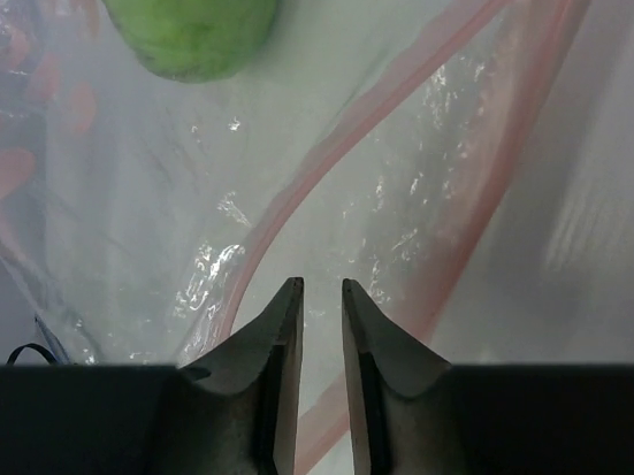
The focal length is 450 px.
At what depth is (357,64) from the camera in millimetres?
170

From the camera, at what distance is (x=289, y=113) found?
199 millimetres

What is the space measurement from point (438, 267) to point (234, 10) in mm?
124

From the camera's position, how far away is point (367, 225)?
170mm

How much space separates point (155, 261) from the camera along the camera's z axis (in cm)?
30.9

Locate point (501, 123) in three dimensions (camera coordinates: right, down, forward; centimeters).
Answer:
(5.4, -3.3, 13.0)

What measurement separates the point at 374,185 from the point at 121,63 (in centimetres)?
23.8

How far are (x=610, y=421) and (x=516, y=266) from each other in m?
0.11

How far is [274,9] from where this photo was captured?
0.19m

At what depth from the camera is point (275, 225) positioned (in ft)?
0.68

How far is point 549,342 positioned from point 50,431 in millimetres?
127

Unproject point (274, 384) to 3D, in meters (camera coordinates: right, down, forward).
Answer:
(-0.006, 0.022, 0.067)

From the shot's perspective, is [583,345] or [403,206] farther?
[403,206]

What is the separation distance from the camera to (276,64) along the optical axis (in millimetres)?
205

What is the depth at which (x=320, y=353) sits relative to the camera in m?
0.20

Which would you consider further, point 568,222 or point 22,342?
point 22,342

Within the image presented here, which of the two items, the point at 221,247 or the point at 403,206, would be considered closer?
the point at 403,206

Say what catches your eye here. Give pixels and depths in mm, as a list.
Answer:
- pink-red zip strip (414, 77): 151 mm
- green round fruit (190, 8): 165 mm
